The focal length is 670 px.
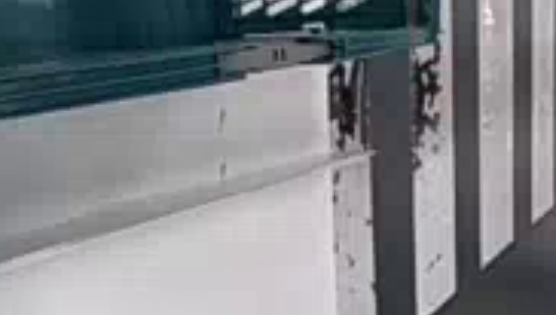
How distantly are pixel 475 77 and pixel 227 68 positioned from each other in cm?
288.3

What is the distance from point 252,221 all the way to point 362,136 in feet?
5.477

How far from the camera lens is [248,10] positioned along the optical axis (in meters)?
0.454

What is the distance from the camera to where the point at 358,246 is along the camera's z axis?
2.168 metres

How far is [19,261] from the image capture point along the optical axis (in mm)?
345

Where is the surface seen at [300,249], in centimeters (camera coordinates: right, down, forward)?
(2.1, 7.7, 56.2)

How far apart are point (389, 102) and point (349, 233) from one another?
500mm

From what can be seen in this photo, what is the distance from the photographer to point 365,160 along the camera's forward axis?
7.124 feet

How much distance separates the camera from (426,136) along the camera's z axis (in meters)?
2.546

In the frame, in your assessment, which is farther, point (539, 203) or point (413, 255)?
point (539, 203)

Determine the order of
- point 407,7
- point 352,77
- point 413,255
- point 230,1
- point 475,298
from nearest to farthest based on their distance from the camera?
point 407,7
point 230,1
point 352,77
point 413,255
point 475,298

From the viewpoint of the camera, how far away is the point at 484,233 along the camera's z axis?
3161 mm

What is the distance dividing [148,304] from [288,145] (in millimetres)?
171

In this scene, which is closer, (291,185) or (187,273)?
(187,273)

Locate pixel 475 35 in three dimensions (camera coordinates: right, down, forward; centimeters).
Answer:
(89.9, -56.4, 293.8)

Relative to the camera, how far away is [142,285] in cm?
43.1

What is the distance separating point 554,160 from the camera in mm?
4292

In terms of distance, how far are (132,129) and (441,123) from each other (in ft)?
7.803

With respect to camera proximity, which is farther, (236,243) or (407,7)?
(236,243)

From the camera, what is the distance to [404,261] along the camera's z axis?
2.442 meters

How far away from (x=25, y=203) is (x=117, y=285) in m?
0.077

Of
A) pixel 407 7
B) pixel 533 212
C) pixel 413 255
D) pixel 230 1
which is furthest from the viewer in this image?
pixel 533 212

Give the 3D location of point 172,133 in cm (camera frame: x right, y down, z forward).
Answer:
(-6.4, -1.6, 44.7)
